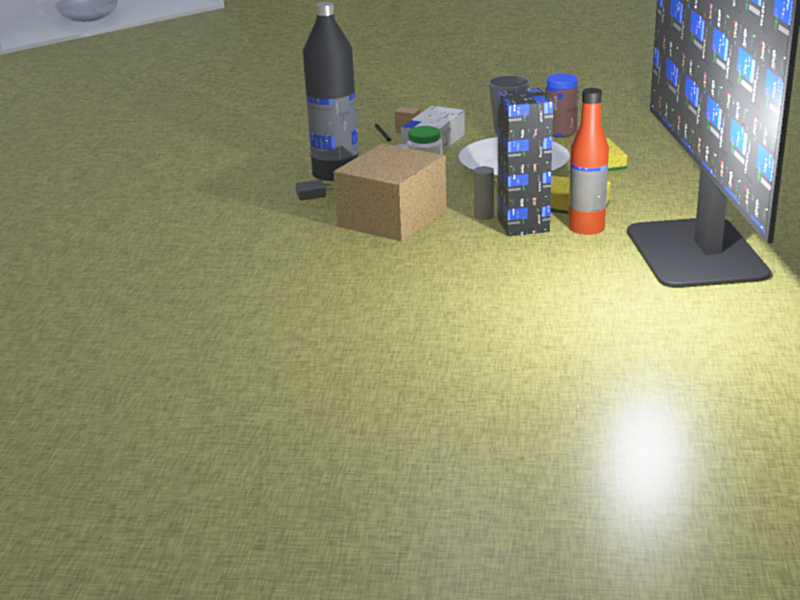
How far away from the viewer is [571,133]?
229.4 centimetres

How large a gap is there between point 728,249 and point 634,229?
15.4cm

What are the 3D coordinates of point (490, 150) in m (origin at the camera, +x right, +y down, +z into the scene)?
(0.171, -0.282, 2.222)

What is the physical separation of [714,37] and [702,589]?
0.83 m

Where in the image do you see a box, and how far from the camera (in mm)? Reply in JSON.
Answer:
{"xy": [524, 161], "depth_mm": 1849}

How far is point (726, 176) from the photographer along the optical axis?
1.65m

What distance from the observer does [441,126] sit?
223.0 centimetres

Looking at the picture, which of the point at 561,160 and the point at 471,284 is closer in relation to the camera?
the point at 471,284

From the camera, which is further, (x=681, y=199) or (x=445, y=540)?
(x=681, y=199)

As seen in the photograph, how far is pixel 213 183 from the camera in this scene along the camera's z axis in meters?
2.16

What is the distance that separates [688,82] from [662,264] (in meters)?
0.28

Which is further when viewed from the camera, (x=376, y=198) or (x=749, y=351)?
(x=376, y=198)

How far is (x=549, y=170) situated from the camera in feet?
6.12

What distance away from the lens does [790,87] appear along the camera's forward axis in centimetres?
142.8

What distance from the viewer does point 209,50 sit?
9.630 ft

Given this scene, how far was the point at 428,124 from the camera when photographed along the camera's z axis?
2.24m

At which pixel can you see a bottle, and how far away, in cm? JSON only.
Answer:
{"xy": [589, 169], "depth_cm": 184.8}

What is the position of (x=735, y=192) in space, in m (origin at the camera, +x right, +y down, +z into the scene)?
(0.462, -0.148, 1.623)

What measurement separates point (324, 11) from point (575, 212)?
0.56 meters
